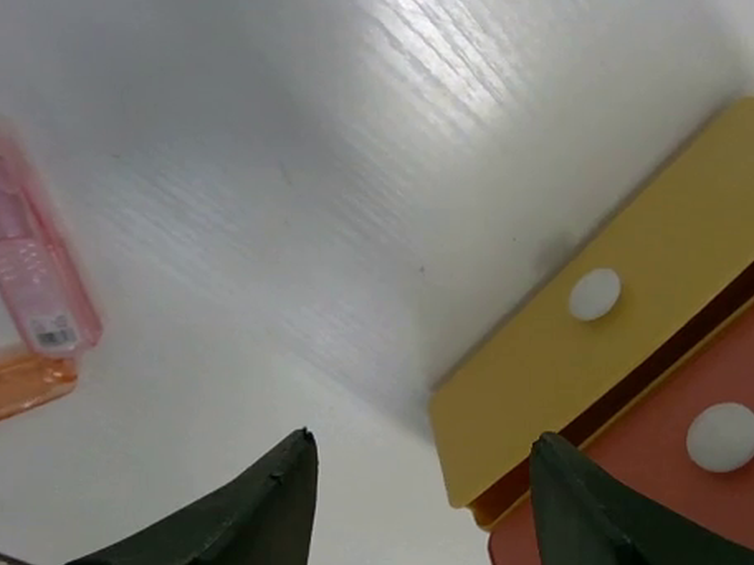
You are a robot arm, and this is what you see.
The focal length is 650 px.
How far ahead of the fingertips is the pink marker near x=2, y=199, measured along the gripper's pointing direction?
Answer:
Roughly 0.099 m.
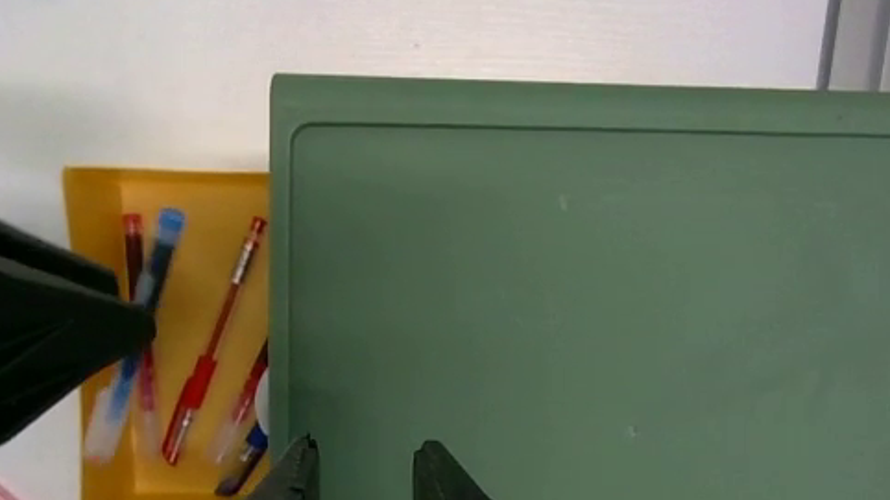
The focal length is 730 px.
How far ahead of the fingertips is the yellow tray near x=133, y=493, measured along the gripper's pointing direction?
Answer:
Roughly 0.129 m.
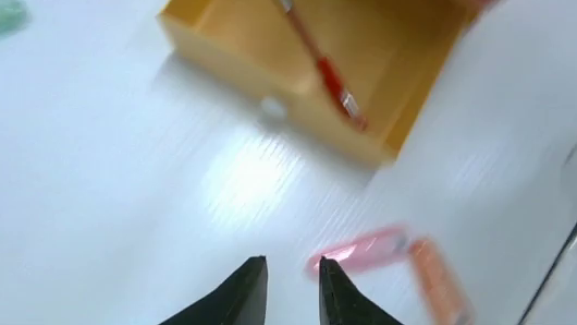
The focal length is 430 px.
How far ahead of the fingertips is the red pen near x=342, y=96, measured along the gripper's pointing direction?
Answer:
Roughly 0.212 m.
